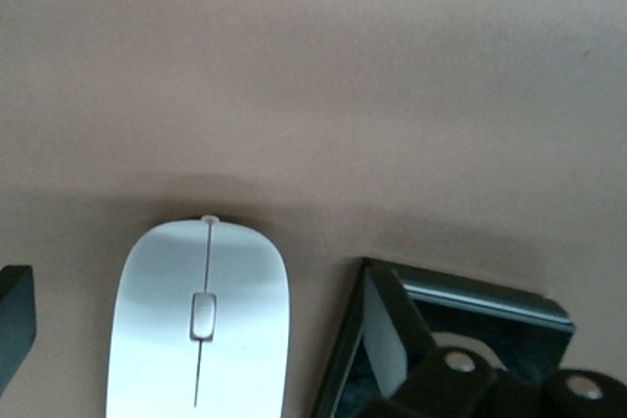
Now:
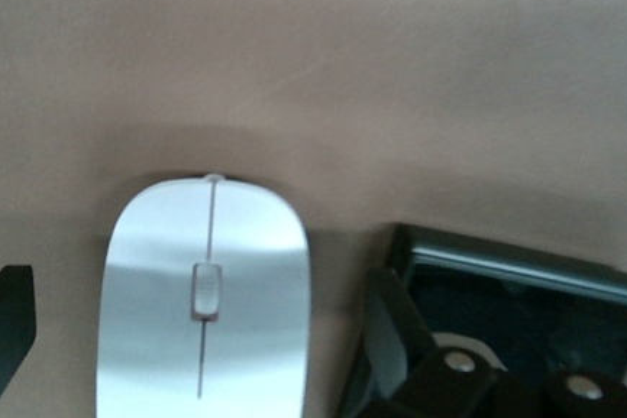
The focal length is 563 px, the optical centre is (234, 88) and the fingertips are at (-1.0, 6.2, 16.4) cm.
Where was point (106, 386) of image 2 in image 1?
[115, 397]
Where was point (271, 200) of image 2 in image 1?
[258, 240]
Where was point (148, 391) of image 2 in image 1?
[151, 400]
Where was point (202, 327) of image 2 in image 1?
[199, 346]
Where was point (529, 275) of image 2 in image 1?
[472, 303]
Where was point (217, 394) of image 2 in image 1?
[211, 403]
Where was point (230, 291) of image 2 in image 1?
[223, 318]
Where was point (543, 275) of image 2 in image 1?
[483, 303]
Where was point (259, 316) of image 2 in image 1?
[247, 339]
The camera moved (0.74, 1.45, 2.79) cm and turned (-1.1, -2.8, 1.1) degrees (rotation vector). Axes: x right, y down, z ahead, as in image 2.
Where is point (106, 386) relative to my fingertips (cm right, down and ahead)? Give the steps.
In image 1: (115, 397)
Lens distortion: small
With the camera's turn undone = (115, 397) rotated by (1.1, 2.8, -1.1) degrees = (150, 382)
Disparity in x = 150 - 106 = 44 px
Pixels from centre = 150 - 234 = -84 px
Depth = (focal length * move right - pixels from centre * move ahead) / disparity = (563 * 0.74 - (-84) * 2.79) / 44 = (416.62 - (-234.36)) / 44 = 650.98 / 44 = 14.8 cm
Right of the camera = (x - centre x) * depth / focal length = (106 - 234) * 14.8 / 563 = -3.4 cm
Down from the camera = (y - centre y) * depth / focal length = (386 - 88) * 14.8 / 563 = 7.8 cm
Offset = (right, down, depth) - fingertips = (-3.4, 7.8, 14.8) - (-1.0, 6.2, 16.4) = (-2.4, 1.6, -1.6) cm
Would closing now pinch that exact spot? maybe
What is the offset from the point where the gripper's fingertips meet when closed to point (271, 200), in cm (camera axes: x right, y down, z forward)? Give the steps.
In image 1: (258, 240)
Lens distortion: small
With the camera's turn undone = (258, 240) rotated by (1.1, 2.8, -1.1) degrees = (288, 228)
Disparity in y = 228 - 200 = 28 px
Pixels from centre = 228 - 88 = 140 px
Depth = (focal length * move down - pixels from centre * move ahead) / disparity = (563 * 1.45 - 140 * 2.79) / 28 = (816.35 - 390.6) / 28 = 425.75 / 28 = 15.2 cm
Right of the camera = (x - centre x) * depth / focal length = (271 - 234) * 15.2 / 563 = 1.0 cm
Down from the camera = (y - centre y) * depth / focal length = (200 - 88) * 15.2 / 563 = 3.0 cm
Offset = (right, down, depth) - fingertips = (1.0, 3.0, 15.2) - (-1.0, 6.2, 16.4) = (2.0, -3.2, -1.2) cm
Would closing now pinch that exact spot? no
